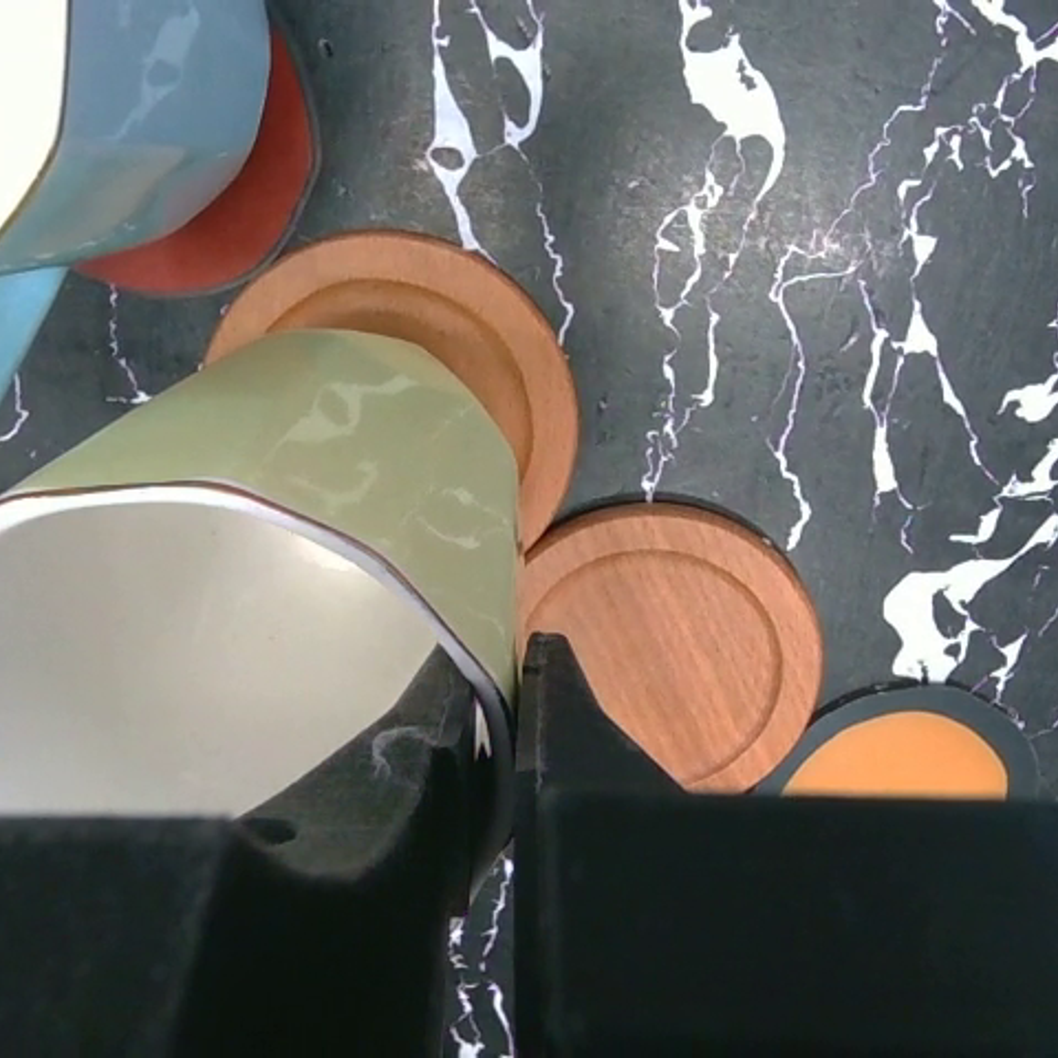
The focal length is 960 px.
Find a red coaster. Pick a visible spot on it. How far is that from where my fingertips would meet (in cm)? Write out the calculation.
Where the fingertips would meet: at (502, 652), depth ≈ 14.9 cm
Red coaster: at (203, 258), depth ≈ 21.6 cm
Forward = object depth - fingertip depth = 21.6 - 14.9 = 6.7 cm
Right of the fingertips ≈ -7.1 cm
Down from the fingertips ≈ -8.1 cm
Distance = √(forward² + right² + down²) = √(6.7² + (-7.1)² + (-8.1)²) = 12.7 cm
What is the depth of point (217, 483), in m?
0.109
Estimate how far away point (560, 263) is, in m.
0.220
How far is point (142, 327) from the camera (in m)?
0.225
